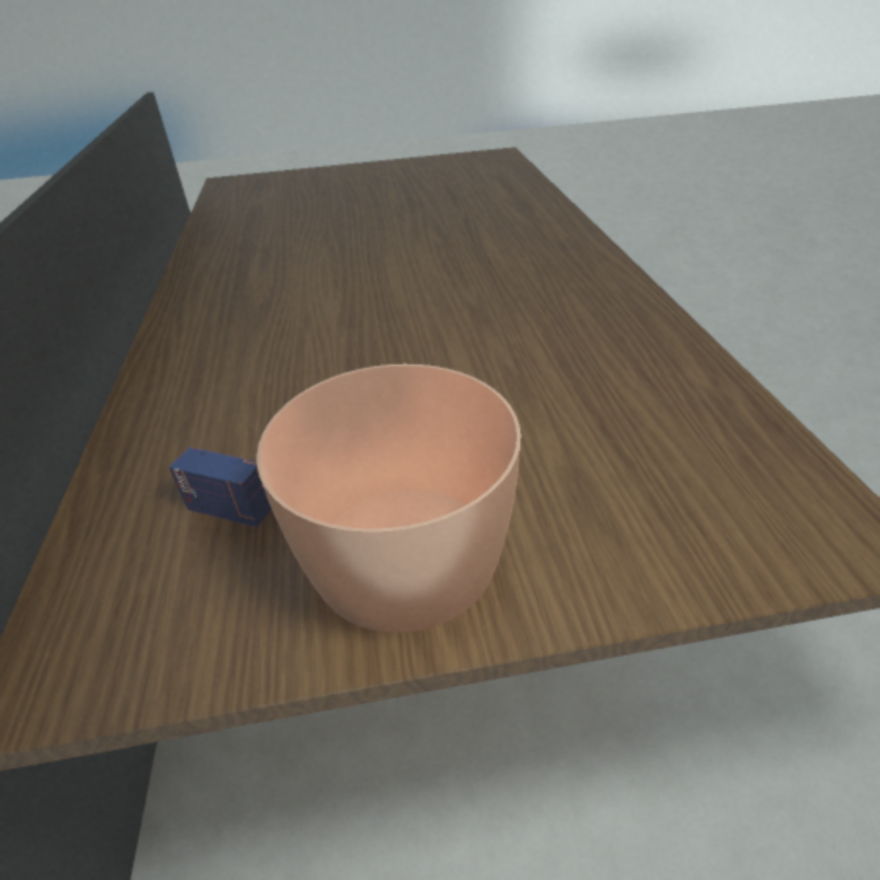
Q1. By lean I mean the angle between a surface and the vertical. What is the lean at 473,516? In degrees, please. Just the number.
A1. 1

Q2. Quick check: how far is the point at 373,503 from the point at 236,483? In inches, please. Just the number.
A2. 6.5

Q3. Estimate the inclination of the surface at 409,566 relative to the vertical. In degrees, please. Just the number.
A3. 4

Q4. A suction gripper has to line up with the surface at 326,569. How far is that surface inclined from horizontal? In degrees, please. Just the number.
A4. 84

